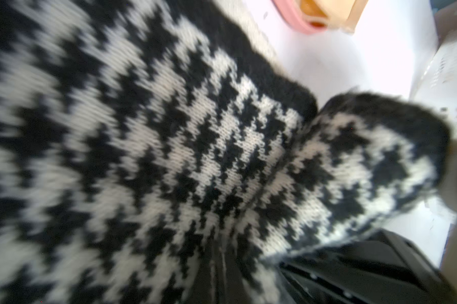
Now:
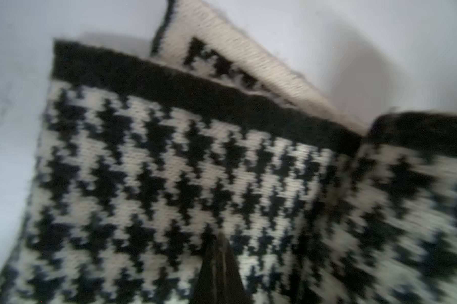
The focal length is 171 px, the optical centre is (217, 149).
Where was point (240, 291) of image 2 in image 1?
on the gripper
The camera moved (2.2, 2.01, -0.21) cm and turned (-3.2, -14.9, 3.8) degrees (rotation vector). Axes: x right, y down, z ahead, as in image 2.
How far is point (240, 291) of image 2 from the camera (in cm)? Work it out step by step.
In image 1: it moves with the camera, so can't triangulate
Depth by eye: about 6.1 cm
